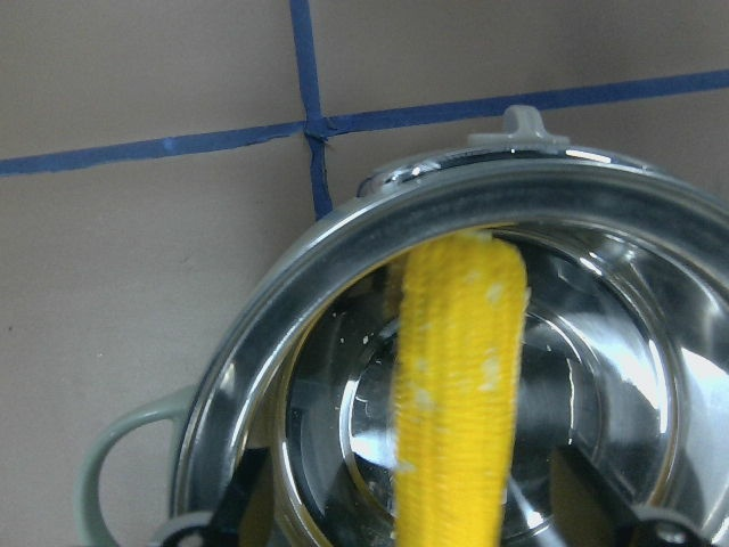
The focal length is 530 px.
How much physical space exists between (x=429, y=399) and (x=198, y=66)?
20.9cm

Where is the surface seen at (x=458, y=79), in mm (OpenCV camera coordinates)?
(48, -104, 283)

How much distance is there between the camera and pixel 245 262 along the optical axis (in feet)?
0.96

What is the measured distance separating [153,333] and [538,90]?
251 mm

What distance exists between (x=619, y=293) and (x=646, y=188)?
3.25 inches

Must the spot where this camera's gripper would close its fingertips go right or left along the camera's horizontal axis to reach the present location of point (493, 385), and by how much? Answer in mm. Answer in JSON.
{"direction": "right", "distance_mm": 35}

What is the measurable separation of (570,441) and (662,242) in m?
0.14

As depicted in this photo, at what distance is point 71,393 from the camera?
300 mm

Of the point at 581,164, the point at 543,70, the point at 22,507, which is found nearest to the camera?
the point at 581,164

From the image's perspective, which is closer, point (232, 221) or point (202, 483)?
point (202, 483)

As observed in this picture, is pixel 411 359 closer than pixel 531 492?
Yes

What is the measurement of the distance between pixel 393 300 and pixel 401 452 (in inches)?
2.52

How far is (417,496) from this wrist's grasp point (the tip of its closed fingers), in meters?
0.06

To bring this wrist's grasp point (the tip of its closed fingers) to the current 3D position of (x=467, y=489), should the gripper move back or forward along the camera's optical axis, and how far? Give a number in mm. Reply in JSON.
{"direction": "forward", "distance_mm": 43}

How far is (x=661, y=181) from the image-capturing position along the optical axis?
0.521 feet

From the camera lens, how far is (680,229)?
167 millimetres

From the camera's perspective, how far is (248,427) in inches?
6.75

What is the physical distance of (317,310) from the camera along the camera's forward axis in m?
0.16

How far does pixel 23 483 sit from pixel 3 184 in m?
0.17

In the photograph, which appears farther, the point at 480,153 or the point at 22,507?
the point at 22,507

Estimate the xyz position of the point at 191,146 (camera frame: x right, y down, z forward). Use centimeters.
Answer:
(-9.6, -6.8, 28.3)

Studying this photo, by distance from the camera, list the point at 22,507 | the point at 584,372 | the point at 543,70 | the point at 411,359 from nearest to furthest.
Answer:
1. the point at 411,359
2. the point at 584,372
3. the point at 543,70
4. the point at 22,507

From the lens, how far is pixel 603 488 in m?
0.13

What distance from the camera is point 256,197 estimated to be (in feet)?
0.94

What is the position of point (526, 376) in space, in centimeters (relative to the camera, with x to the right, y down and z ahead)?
(7.9, 5.2, 26.5)

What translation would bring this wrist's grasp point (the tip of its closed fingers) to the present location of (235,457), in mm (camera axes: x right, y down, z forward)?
(-55, 1, 8)

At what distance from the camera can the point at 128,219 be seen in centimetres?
28.8
